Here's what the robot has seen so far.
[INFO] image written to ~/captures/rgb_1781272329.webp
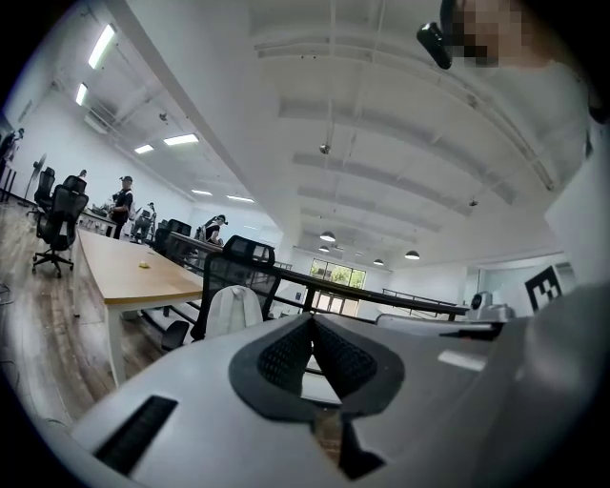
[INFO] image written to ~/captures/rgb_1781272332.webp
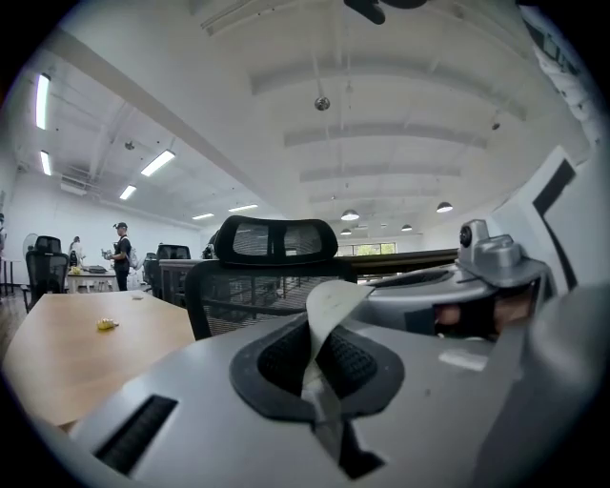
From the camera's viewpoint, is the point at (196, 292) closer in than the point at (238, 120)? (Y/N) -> Y.
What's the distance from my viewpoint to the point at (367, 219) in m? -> 6.04m.
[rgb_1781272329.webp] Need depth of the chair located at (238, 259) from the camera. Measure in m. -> 0.91m, roughly.
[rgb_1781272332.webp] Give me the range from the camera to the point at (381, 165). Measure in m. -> 3.68m.
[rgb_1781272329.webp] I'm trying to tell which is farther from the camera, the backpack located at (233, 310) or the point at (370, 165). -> The point at (370, 165), I'd say.
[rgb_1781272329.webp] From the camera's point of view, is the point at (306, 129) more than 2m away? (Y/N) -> Y.
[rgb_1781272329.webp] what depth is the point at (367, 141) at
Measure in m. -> That's 2.47m.
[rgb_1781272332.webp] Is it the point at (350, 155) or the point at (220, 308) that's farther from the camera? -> The point at (350, 155), by depth.
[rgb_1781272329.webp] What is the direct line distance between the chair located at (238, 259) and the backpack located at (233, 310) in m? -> approx 0.36m
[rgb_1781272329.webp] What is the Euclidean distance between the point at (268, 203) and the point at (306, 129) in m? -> 1.85m
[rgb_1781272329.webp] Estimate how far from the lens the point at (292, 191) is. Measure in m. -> Approximately 4.51m.
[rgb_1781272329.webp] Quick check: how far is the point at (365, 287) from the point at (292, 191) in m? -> About 5.51m apart.
